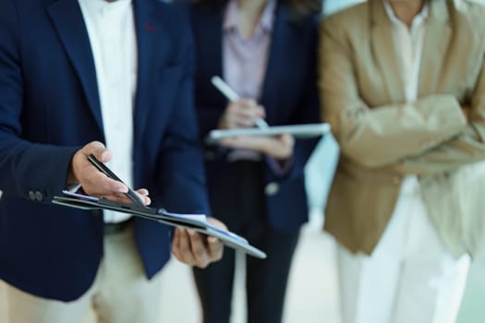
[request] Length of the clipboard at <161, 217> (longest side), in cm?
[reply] Roughly 31.3 cm.
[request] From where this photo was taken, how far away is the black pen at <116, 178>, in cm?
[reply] 118.6 cm or so.
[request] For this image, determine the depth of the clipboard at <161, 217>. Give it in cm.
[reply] About 118.0 cm.
